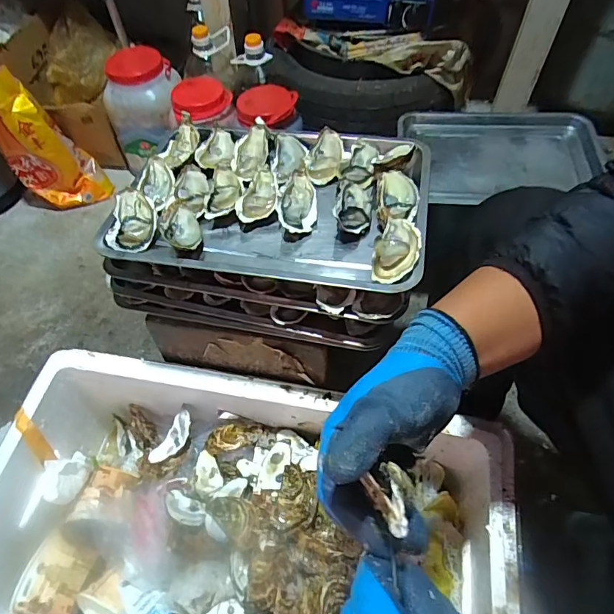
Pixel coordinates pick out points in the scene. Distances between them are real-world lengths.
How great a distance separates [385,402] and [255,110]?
973mm

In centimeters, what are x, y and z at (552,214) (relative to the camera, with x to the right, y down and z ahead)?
(19.1, -7.2, 35.7)

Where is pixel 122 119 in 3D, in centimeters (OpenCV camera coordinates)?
(-50.4, -50.4, 119.9)

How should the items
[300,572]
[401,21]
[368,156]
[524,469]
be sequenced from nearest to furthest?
[300,572] < [368,156] < [524,469] < [401,21]

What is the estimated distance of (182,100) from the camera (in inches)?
43.06

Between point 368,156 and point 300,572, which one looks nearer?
point 300,572

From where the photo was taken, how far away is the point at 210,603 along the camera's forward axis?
0.558m

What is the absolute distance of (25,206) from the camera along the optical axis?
4.234 feet

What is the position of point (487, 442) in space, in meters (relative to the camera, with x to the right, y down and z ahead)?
(0.231, 0.177, 0.570)

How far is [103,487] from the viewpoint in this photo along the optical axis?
2.159 feet

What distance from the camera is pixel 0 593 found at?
0.562m

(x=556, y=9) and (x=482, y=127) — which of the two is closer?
(x=482, y=127)

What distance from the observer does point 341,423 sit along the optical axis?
302 millimetres

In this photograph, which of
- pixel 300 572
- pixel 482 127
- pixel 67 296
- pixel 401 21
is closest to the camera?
pixel 300 572

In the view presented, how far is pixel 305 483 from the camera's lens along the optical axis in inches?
23.08

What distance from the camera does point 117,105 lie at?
1.165 meters

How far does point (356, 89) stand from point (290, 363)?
0.940 metres

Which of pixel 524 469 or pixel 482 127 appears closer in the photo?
pixel 524 469

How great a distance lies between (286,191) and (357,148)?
5.36 inches

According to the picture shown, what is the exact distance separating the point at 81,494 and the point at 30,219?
3.101 feet

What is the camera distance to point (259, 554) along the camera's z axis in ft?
1.755

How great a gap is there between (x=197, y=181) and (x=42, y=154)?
0.798m

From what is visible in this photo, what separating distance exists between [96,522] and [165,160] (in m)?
0.537
